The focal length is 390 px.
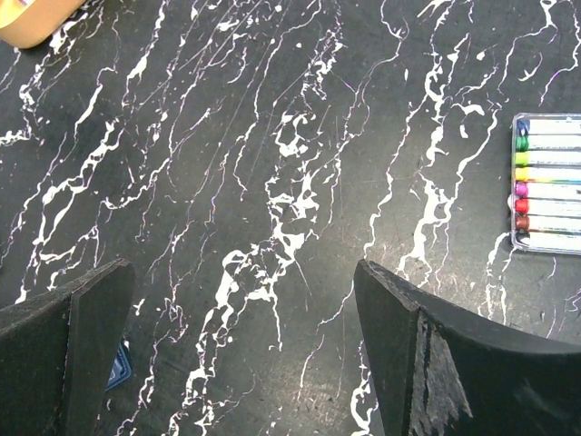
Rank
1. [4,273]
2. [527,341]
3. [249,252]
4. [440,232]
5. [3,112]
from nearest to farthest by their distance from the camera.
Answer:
[527,341] → [440,232] → [249,252] → [4,273] → [3,112]

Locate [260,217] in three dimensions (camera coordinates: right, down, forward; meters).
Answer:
(-0.027, 0.000, 0.342)

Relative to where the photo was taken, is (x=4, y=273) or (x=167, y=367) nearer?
(x=167, y=367)

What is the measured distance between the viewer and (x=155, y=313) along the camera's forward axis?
341mm

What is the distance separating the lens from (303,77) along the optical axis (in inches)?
14.27

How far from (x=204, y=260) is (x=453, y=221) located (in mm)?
206

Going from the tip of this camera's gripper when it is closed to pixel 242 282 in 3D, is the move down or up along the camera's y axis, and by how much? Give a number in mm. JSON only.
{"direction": "down", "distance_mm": 35}

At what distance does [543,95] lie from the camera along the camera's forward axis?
12.56 inches

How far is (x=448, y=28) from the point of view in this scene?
0.346m

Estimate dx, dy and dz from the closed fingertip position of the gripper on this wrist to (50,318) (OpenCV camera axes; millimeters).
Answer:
(-36, 4, -62)

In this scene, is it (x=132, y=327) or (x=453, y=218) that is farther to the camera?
(x=132, y=327)

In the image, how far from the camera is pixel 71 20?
436 mm

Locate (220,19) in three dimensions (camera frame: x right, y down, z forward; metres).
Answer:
(-0.072, -0.201, 0.395)

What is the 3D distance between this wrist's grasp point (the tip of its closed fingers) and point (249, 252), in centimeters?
19.0

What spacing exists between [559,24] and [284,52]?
22.4cm

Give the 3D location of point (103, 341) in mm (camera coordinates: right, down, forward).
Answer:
(-57, 37, 114)

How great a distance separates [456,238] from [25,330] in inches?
11.55

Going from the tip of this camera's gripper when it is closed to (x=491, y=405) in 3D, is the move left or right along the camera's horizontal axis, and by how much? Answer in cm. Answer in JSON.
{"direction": "right", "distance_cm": 5.1}

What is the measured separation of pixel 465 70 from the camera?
335 millimetres

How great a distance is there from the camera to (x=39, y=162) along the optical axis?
1.320 feet

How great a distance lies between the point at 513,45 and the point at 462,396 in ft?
1.130

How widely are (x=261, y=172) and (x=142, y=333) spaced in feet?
0.588

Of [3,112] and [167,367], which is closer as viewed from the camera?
[167,367]

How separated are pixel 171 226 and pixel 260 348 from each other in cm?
13.6

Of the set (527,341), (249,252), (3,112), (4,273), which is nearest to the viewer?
(527,341)

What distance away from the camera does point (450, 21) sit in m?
0.347

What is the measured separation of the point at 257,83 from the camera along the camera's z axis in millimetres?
370
